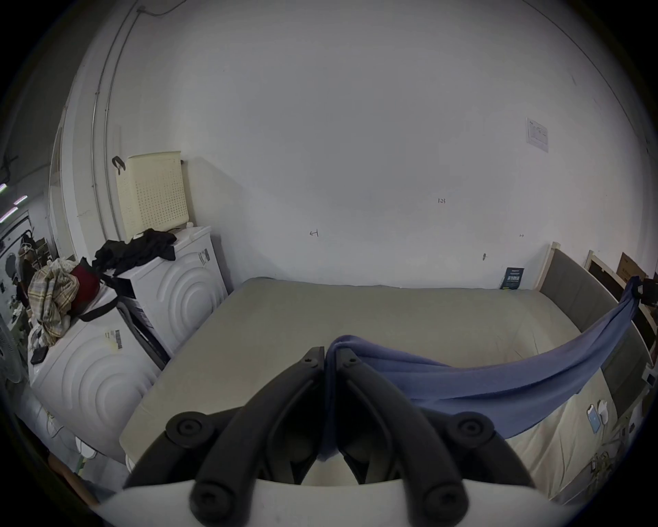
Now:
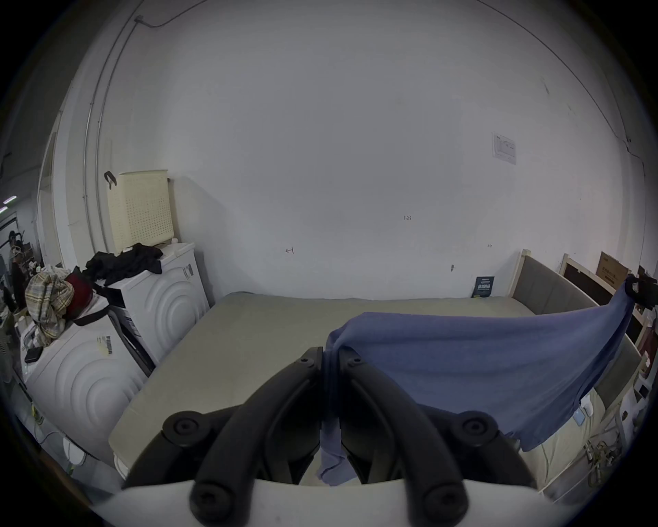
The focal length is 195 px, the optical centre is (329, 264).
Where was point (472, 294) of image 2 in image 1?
[501, 286]
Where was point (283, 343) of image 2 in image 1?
[308, 334]
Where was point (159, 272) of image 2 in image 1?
[173, 258]
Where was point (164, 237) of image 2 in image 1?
[178, 221]
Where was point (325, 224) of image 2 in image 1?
[353, 205]
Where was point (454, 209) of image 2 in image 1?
[489, 194]
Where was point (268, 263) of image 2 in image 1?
[291, 247]
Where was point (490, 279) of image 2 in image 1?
[520, 271]
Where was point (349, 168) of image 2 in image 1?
[379, 145]
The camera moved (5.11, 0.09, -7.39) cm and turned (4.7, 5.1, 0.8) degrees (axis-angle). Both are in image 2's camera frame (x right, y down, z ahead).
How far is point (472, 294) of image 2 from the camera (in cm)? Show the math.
Same point in image 1: (501, 286)
Lens distortion: too large to triangulate
Depth: about 109.6 cm
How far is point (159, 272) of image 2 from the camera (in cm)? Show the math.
Same point in image 1: (173, 258)
Lens distortion: too large to triangulate
Depth: about 70.0 cm
